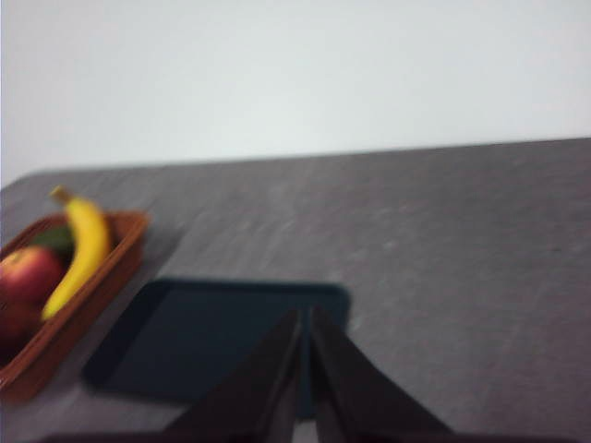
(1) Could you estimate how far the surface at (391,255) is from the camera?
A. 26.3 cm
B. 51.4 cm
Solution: B. 51.4 cm
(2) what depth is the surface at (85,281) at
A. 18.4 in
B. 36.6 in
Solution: A. 18.4 in
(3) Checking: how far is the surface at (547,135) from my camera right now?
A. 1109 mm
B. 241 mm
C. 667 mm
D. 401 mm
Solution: C. 667 mm
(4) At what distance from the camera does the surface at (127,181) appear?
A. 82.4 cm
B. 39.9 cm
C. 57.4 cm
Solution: A. 82.4 cm
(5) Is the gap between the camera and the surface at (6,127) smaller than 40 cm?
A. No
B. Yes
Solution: A. No
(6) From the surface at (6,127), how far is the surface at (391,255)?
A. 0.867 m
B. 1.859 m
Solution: A. 0.867 m
